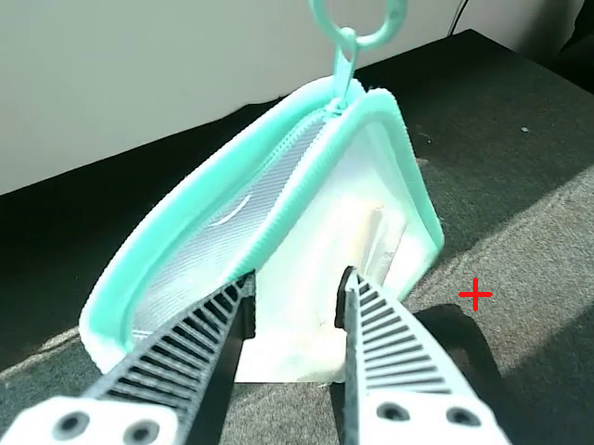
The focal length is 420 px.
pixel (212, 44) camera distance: 421 mm
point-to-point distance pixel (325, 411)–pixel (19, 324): 239 mm
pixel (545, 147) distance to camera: 472 mm
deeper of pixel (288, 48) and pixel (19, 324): Pixel (288, 48)
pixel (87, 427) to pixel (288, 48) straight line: 481 mm
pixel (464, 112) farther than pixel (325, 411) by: 224 mm
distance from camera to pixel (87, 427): 70 mm
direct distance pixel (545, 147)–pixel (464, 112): 98 mm
